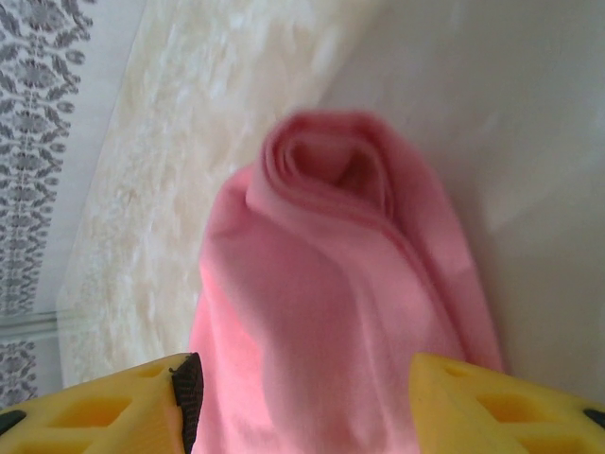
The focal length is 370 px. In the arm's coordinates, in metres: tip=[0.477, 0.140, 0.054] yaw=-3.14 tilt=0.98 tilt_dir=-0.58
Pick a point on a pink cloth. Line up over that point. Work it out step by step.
Pink cloth: at (338, 273)
Spot straight below the gripper: (376, 350)
Error right in the picture ≈ -0.013 m
Error up in the picture ≈ 0.022 m
Picture right, in the arm's axes = (cos(yaw), sin(yaw)) = (cos(-3.14), sin(-3.14)) = (-1.000, -0.002)
Picture up, in the arm's axes = (-sin(yaw), cos(yaw)) = (0.002, -1.000)
Move = error right · picture right + error up · picture up = -0.013 · (-1.000, -0.002) + 0.022 · (0.002, -1.000) = (0.013, -0.022) m
Target = tip + move = (0.477, 0.140) + (0.013, -0.022) = (0.490, 0.118) m
Distance to move = √(0.013² + (-0.022)²) = 0.026 m
Already lined up (within 0.02 m)? 0.026 ≥ 0.02, so no
